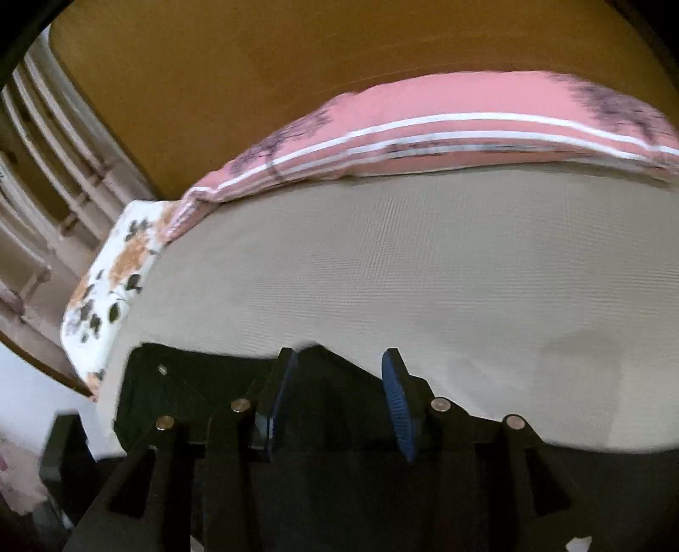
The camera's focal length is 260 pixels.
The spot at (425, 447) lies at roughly 6.4 centimetres from the camera.
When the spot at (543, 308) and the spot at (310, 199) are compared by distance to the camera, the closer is the spot at (543, 308).
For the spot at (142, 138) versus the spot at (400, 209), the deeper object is the spot at (142, 138).
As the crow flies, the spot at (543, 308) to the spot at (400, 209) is 17.8 centimetres.
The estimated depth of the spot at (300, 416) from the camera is 16.8 centimetres.
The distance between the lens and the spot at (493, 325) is 16.3 centimetres.
